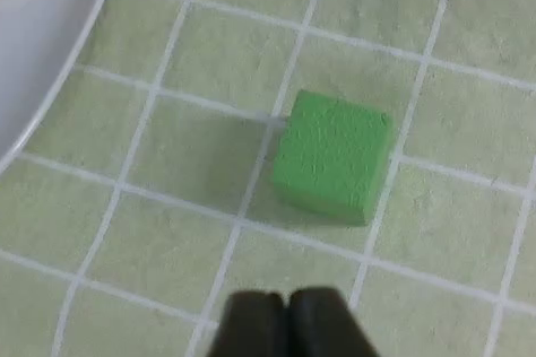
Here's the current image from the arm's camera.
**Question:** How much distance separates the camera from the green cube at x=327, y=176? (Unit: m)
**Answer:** 0.34 meters

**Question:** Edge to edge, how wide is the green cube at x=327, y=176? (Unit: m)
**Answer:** 0.04 meters

